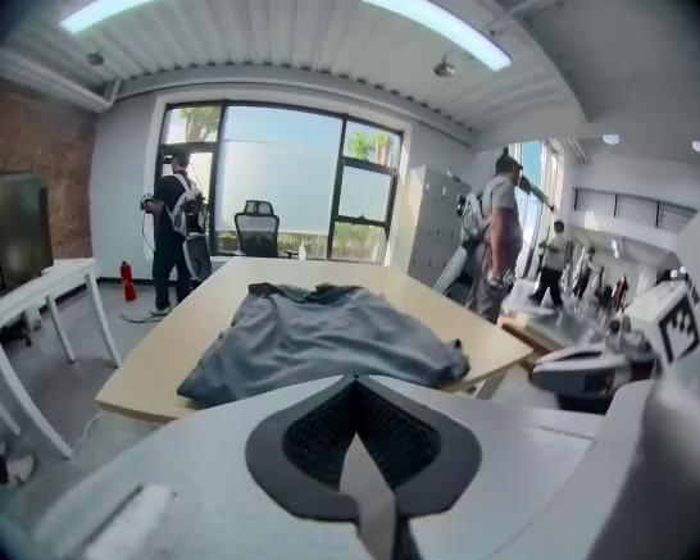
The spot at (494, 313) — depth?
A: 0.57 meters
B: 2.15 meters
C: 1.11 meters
C: 1.11 meters
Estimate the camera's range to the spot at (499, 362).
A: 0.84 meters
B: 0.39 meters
B: 0.39 meters
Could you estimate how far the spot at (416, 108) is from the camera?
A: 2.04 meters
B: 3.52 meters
A: 2.04 meters
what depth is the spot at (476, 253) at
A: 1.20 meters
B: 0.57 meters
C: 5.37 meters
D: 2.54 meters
A: 1.20 meters
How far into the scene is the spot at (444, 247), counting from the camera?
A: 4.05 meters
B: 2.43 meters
B: 2.43 meters
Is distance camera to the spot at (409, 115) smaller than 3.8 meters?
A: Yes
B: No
A: Yes
